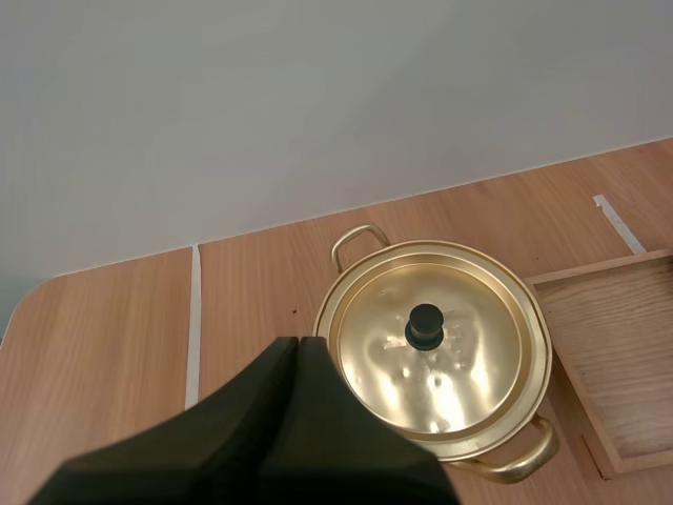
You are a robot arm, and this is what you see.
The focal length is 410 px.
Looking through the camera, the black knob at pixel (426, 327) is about 278 millimeters away.
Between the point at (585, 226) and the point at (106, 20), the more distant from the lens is the point at (585, 226).
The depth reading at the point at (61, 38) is 285 millimeters.
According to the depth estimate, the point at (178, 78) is 323 millimeters from the camera.
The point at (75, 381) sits 407 millimeters from the camera.
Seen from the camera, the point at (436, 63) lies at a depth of 351 millimeters.
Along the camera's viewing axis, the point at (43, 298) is 476 millimeters out.
